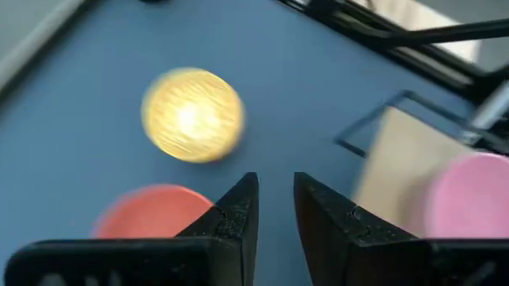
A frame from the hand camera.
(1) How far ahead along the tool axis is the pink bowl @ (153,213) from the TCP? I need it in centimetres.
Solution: Looks like 18.2 centimetres.
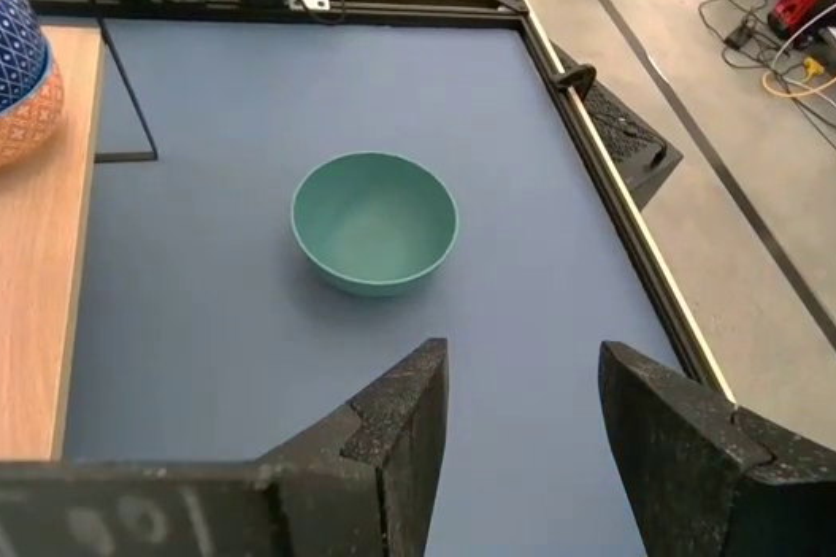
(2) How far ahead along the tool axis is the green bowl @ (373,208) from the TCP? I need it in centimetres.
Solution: Looks like 42.0 centimetres.
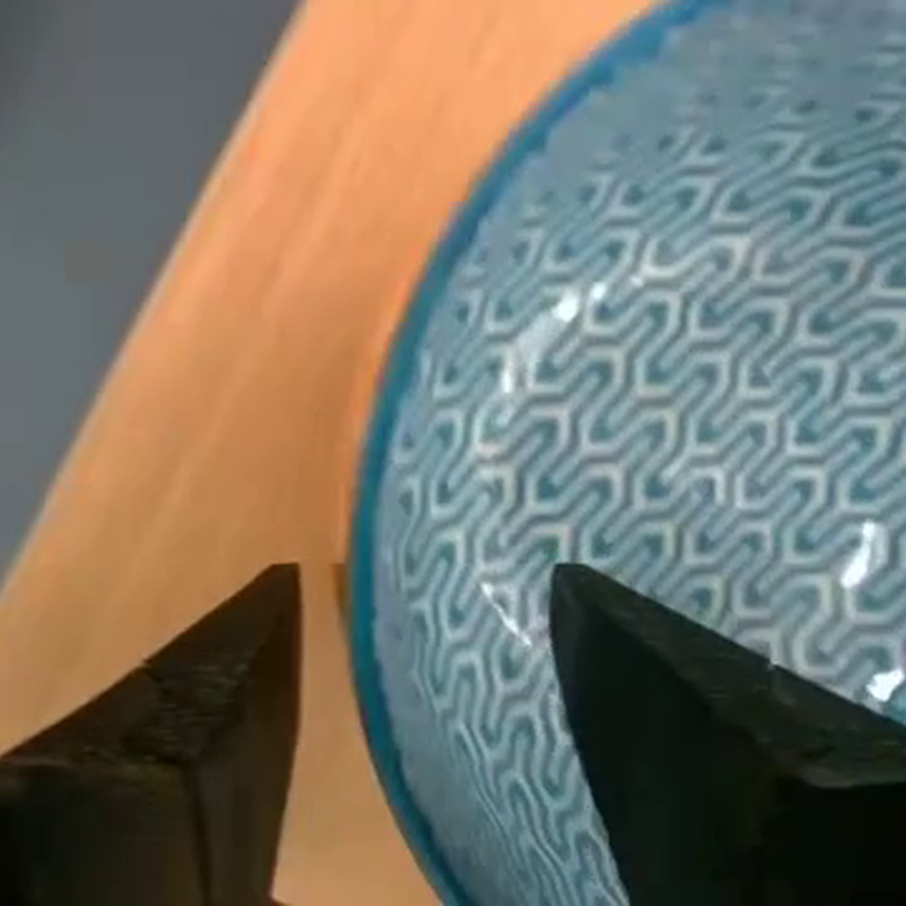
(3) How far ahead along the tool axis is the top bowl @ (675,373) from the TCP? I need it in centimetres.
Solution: Looks like 2.1 centimetres.
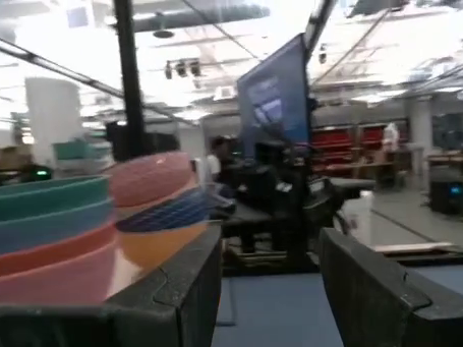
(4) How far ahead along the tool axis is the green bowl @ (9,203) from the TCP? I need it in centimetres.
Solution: Looks like 10.8 centimetres.
